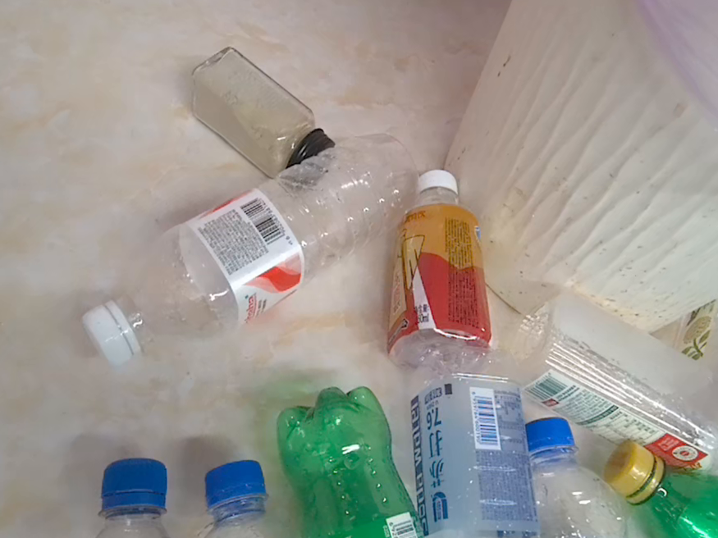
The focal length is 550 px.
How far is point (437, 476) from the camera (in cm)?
29.0
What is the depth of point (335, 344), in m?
0.360
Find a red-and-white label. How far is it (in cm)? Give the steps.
Pixel: (252, 244)
Edge pixels: (227, 203), (279, 301)
Apparent span = √((279 - 227)² + (301 - 203)²) = 111 px
Real span ≈ 6.1 cm
Depth = focal length × real span / apparent span = 550 × 6.1 / 111 = 30.2 cm
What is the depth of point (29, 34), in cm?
41.2
